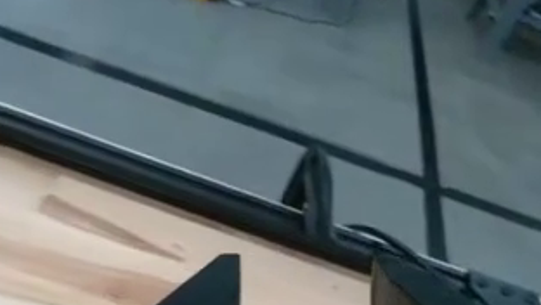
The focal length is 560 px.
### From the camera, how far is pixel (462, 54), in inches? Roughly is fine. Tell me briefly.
The depth of pixel (462, 54) is 127 in.

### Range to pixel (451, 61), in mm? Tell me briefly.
The estimated depth of pixel (451, 61) from the camera is 3114 mm.

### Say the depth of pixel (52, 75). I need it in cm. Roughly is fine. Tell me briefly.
In this image, the depth of pixel (52, 75) is roughly 192 cm.

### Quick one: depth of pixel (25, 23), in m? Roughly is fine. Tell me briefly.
Relative to the camera, pixel (25, 23) sits at a depth of 2.12 m.

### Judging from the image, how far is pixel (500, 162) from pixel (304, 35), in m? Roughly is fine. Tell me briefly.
Pixel (304, 35) lies at a distance from pixel (500, 162) of about 1.08 m.

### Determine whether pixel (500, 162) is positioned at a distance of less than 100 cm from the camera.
No.

